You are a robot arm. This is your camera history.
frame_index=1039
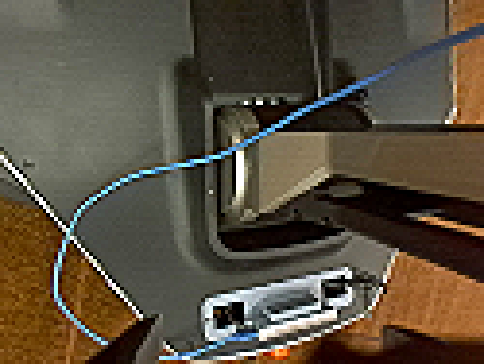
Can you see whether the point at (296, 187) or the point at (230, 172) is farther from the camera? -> the point at (230, 172)
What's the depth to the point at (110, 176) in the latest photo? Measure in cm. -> about 35.2 cm
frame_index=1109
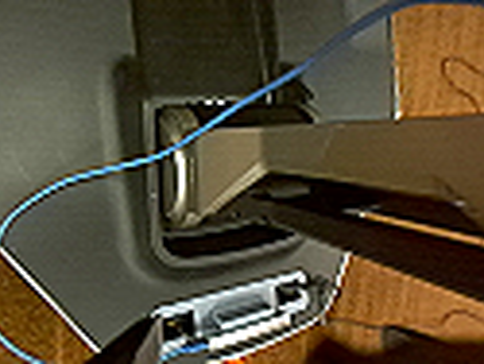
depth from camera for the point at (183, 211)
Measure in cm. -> about 31.7 cm
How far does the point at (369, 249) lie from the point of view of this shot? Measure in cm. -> about 18.9 cm
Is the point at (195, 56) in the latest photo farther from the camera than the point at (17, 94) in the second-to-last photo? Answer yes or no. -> yes
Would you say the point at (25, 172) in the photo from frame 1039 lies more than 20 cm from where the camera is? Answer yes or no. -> yes
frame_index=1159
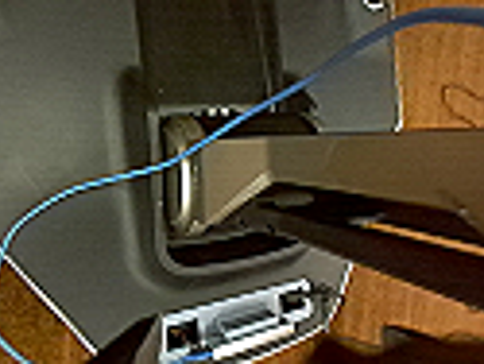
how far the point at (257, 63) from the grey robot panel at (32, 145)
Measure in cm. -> about 29.8 cm
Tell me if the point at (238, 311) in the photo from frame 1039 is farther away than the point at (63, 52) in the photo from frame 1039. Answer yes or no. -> yes
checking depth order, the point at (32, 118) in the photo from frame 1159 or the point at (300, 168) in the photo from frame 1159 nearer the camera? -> the point at (300, 168) in the photo from frame 1159
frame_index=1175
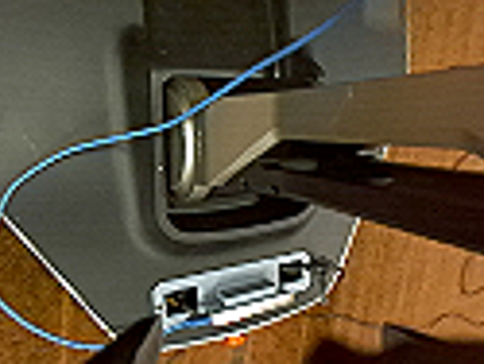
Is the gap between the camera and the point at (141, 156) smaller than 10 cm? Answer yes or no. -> no
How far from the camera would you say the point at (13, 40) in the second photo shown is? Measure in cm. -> about 31.2 cm
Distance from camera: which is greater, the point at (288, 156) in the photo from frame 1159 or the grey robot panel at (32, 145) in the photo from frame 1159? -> the grey robot panel at (32, 145) in the photo from frame 1159
